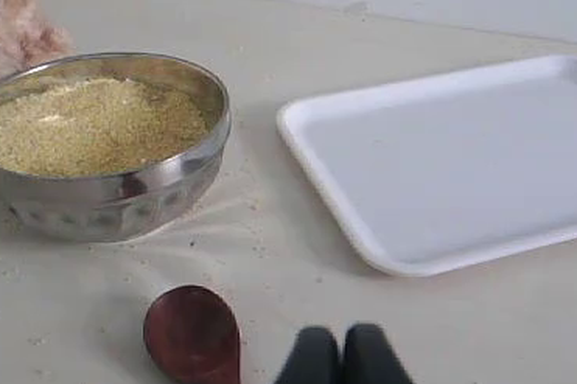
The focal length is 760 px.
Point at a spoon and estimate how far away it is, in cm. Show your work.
Pixel: (188, 325)
Edge pixels: (179, 383), (237, 325)
Size in the image = √((237 − 179)² + (383 − 325)²) = 82 px
True size ≈ 3.9 cm
Depth = focal length × true size ÷ size in the image = 760 × 3.9 ÷ 82 = 36.1 cm
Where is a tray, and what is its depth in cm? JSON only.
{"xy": [445, 173], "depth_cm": 48.3}
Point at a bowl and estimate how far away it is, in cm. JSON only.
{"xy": [120, 207], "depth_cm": 37.4}
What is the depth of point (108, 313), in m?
0.378
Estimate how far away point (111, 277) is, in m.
0.401
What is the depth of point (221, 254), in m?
0.417
